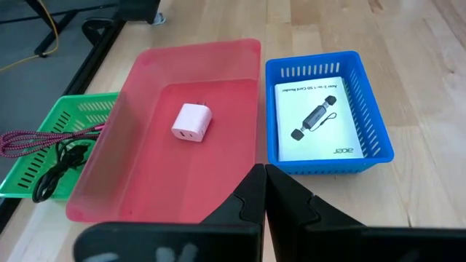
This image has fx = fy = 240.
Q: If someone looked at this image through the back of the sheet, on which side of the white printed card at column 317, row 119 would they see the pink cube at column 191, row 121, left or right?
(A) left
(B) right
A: (B) right
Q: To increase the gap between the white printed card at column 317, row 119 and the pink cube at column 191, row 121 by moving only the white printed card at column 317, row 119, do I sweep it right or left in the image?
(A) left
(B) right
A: (B) right
